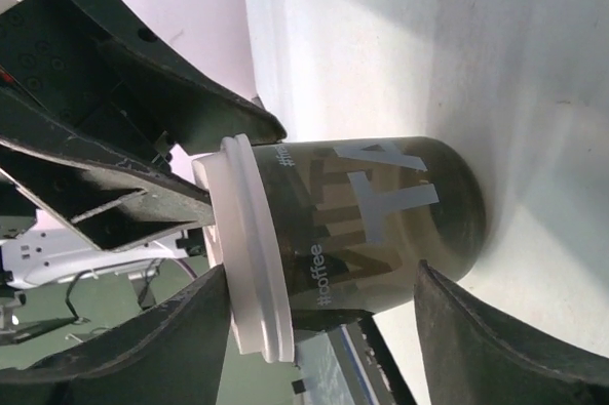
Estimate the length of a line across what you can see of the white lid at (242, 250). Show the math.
Actual size ~ 7.6 cm
Edge pixels: (222, 145), (264, 357)
Apparent size = sqrt((264 - 222)**2 + (357 - 145)**2) = 216 px
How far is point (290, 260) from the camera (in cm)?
13.9
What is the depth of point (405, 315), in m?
0.287
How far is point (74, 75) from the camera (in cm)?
20.7
